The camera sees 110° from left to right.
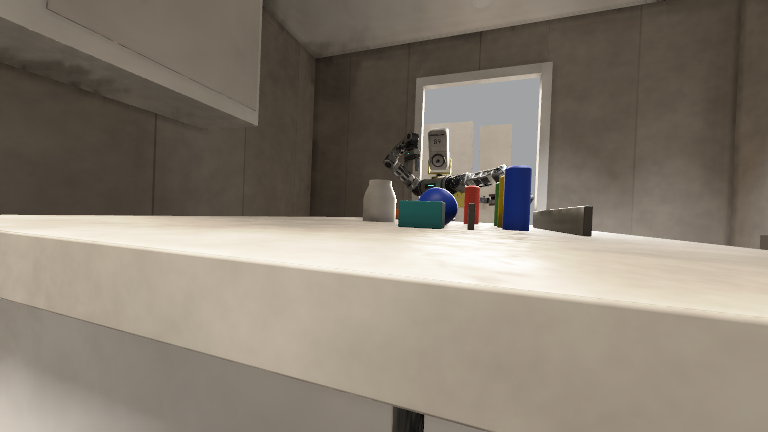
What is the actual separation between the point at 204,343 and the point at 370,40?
2.934 meters

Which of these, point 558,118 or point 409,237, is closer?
point 409,237

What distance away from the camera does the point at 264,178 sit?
2.231 metres

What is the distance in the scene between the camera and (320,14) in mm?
2214

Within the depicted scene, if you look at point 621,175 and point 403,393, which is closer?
point 403,393

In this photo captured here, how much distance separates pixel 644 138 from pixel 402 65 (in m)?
2.015

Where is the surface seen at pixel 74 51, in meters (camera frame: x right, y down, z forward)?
(-1.004, -0.534, 0.875)

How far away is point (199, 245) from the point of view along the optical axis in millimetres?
160

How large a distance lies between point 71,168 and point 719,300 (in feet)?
5.990

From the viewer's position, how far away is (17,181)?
3.373 ft

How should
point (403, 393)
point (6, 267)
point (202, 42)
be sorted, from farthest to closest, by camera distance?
1. point (202, 42)
2. point (6, 267)
3. point (403, 393)

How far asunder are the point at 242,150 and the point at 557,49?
101.63 inches

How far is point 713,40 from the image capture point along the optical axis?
185.5 centimetres

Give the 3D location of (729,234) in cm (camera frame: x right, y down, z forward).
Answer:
(233.5, 12.5, 182.3)

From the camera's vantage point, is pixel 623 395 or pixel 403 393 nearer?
pixel 623 395

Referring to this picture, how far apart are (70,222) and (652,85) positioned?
2.989 meters

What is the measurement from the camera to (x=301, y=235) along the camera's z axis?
0.252 m

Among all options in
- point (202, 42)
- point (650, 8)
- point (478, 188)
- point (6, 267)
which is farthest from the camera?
point (650, 8)

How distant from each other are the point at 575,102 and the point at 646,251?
2445 mm

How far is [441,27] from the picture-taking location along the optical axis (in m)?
2.309

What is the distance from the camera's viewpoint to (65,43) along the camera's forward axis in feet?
2.749

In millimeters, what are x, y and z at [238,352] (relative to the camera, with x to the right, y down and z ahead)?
(-67, 63, 125)

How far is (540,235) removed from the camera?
414 mm
